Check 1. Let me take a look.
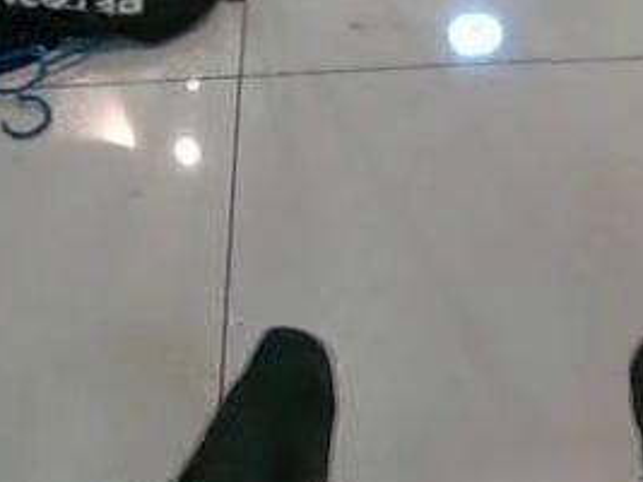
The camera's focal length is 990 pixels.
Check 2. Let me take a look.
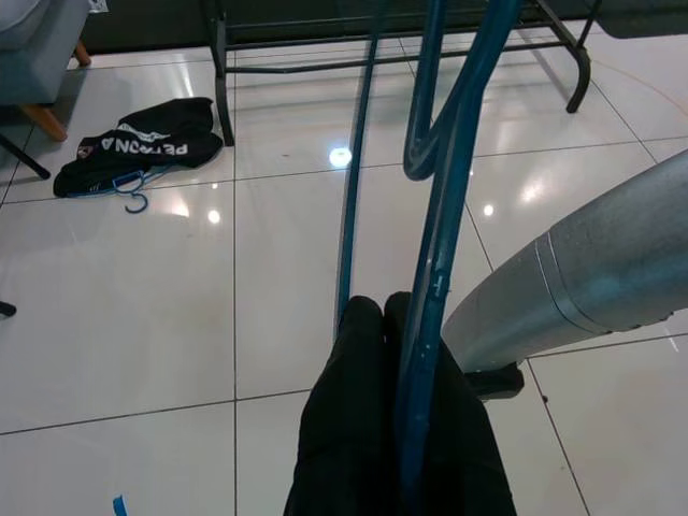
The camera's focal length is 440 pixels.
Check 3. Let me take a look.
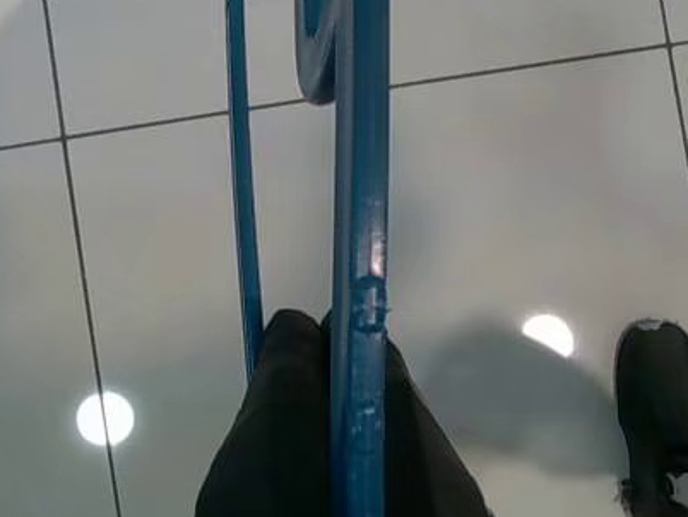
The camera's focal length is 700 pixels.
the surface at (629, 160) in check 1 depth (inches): 40
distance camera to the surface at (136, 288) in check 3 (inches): 26
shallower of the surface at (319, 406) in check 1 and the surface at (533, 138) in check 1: surface at (319, 406) in check 1
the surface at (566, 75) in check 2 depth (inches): 56
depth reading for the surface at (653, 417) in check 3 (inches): 25
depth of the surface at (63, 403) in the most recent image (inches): 26
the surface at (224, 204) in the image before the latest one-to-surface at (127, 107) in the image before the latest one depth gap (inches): 6
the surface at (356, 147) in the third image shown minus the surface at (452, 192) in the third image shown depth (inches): -24
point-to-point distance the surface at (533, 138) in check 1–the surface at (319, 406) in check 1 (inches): 38
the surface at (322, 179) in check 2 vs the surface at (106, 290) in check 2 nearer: surface at (106, 290) in check 2
